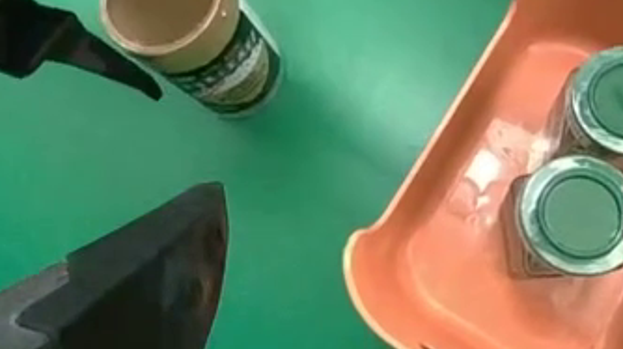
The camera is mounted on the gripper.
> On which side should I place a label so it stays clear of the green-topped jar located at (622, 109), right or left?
left
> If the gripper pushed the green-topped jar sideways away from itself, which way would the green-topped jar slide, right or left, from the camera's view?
right
